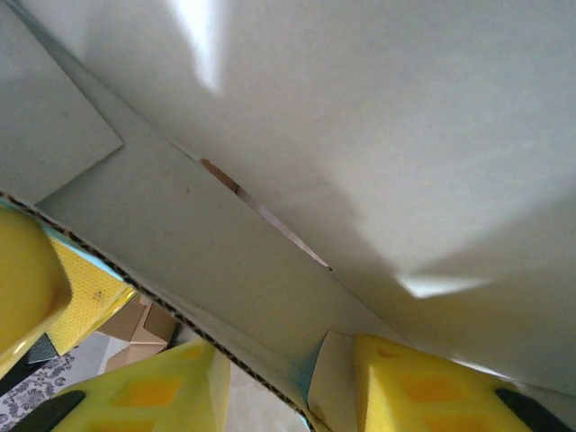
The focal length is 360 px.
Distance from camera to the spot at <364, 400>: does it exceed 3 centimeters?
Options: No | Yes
Yes

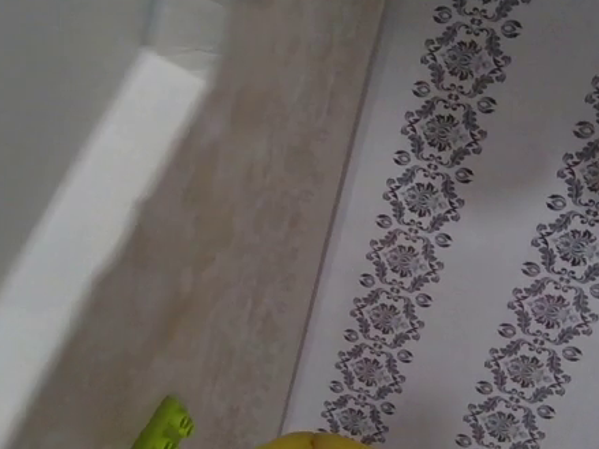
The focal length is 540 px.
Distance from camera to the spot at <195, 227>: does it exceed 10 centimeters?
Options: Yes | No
Yes

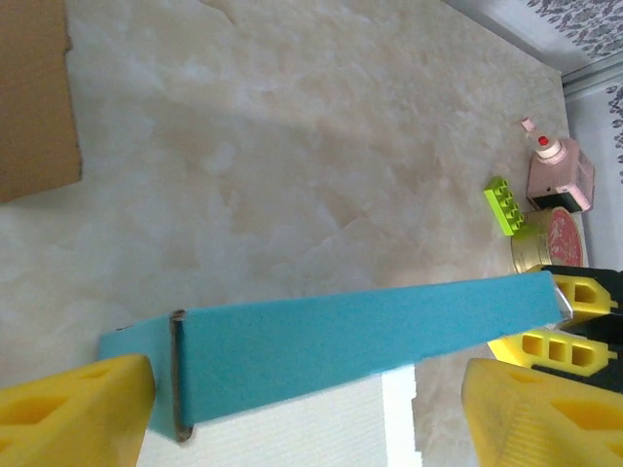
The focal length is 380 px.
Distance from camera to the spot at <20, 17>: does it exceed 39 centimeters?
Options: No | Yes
No

